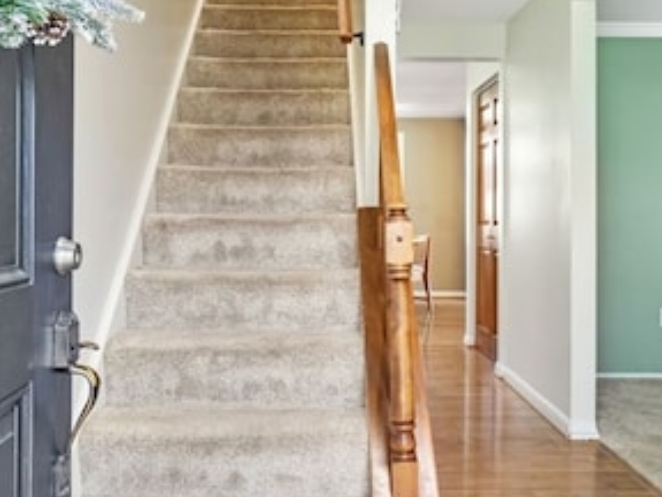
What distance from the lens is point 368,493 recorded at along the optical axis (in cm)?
215

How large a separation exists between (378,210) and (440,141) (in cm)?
764

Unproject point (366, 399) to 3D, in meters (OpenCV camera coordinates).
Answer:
(0.11, 0.46, 2.36)

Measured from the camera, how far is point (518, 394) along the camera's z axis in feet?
15.2

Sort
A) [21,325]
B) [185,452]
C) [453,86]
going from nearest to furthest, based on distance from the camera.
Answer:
[21,325] → [185,452] → [453,86]

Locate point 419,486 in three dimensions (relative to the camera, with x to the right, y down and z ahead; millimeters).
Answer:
(232, 620, 1998)

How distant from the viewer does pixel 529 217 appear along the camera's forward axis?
14.9ft

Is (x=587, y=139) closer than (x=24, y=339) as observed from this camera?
No

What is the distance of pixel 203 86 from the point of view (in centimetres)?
362

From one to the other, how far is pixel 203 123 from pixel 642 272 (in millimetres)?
3187

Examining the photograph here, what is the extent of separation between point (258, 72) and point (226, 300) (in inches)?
58.6

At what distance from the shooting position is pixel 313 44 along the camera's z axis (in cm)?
393

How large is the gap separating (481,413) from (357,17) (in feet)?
7.27

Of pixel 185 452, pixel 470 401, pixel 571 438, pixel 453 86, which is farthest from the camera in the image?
pixel 453 86

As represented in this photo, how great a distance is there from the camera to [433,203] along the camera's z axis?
10302 mm

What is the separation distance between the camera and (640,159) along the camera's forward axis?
16.5 ft

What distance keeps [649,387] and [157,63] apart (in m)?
3.64

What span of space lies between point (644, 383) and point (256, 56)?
3.23m

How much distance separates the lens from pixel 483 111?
6.23 m

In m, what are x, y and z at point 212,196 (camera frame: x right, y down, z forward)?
(-0.48, -0.21, 3.04)

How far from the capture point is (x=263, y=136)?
332cm

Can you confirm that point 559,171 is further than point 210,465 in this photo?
Yes

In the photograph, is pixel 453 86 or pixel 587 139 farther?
pixel 453 86
